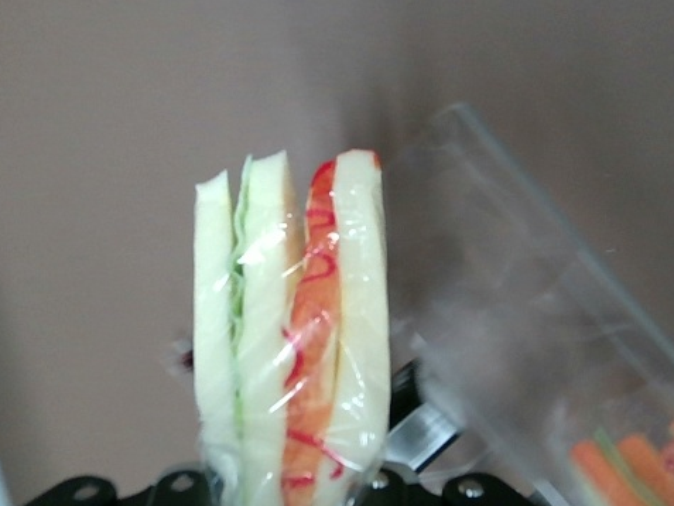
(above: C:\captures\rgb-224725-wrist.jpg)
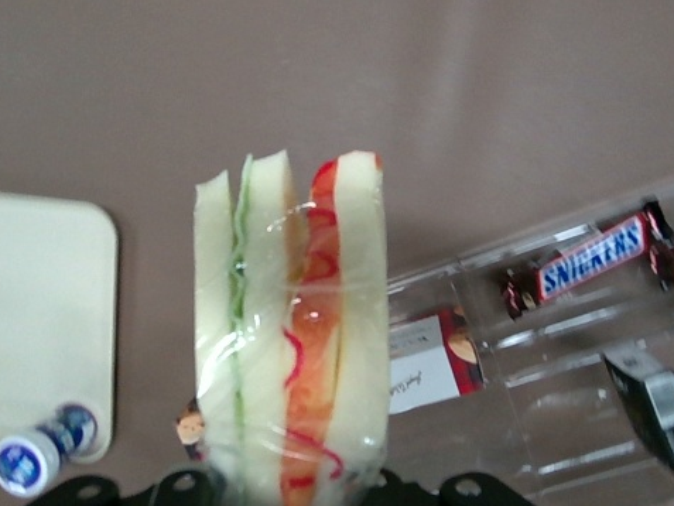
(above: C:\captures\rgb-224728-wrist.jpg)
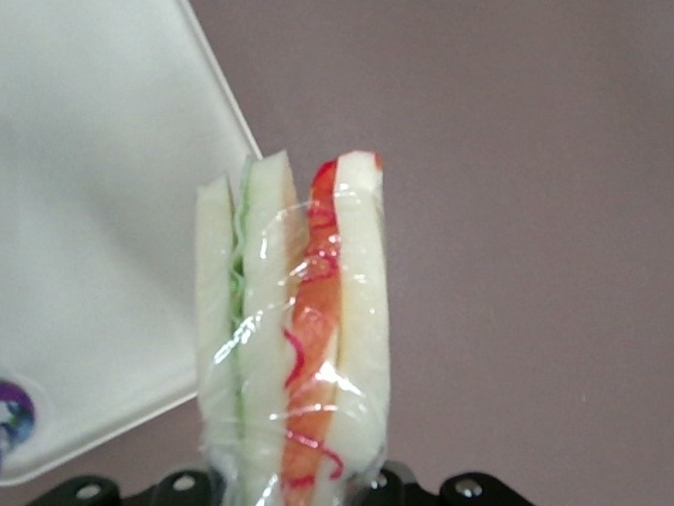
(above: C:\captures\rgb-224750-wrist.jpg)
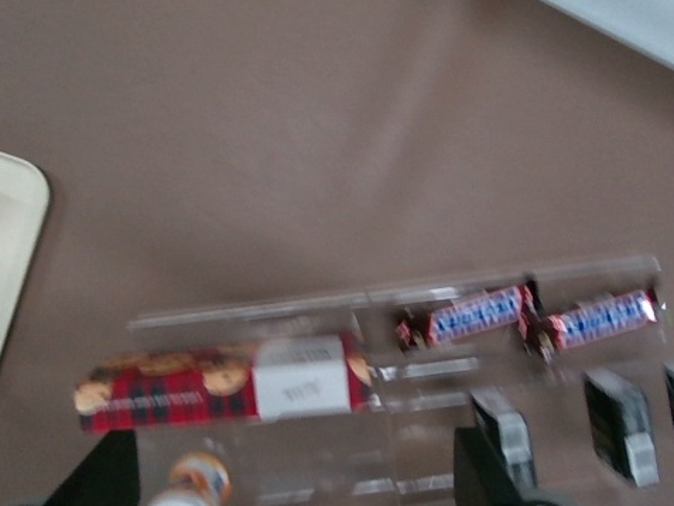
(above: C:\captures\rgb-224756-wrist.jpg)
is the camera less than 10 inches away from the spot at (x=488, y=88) no
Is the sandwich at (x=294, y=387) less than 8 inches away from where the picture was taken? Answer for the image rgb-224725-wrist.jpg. yes
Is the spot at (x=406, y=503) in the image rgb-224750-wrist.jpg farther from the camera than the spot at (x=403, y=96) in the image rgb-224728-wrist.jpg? no
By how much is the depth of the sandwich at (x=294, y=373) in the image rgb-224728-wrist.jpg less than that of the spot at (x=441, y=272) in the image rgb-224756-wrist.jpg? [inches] 17.4 inches
